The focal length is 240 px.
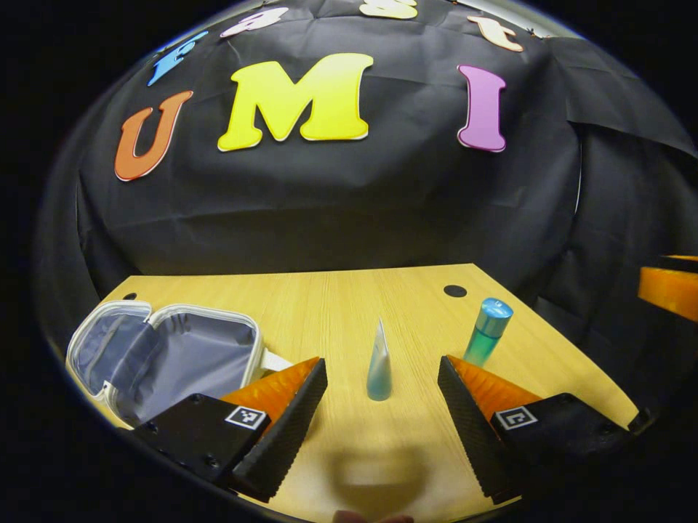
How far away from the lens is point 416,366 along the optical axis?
0.28 m

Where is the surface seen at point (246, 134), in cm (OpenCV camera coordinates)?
(-24.5, -31.6, 40.3)

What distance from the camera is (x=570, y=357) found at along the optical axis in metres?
0.21

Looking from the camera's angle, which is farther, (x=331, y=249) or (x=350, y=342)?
(x=331, y=249)

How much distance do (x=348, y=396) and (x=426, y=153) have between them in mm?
534

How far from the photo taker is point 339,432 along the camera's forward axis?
0.19m

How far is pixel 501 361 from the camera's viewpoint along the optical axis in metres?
0.25

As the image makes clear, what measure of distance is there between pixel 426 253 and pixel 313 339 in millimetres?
362

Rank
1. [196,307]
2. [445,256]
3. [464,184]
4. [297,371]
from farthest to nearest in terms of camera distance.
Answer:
[445,256], [464,184], [196,307], [297,371]

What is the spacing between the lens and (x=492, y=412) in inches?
2.48

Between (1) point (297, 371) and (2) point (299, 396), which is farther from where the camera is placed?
(1) point (297, 371)

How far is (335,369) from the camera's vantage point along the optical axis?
0.924ft

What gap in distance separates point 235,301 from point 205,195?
0.944 feet

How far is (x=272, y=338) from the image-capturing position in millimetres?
340

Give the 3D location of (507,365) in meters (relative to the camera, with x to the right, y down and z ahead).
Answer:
(0.221, 0.173, 0.242)

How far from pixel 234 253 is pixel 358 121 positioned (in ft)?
1.44

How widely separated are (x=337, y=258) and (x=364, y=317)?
19.8 cm

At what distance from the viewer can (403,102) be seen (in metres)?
0.39

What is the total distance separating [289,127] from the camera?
1.334ft

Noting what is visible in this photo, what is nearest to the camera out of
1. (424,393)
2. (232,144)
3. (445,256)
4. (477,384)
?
(477,384)

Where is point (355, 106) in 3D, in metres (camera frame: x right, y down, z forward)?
(-0.004, -0.379, 0.393)

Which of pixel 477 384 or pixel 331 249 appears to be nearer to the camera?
pixel 477 384

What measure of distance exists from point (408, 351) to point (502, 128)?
24.32 inches
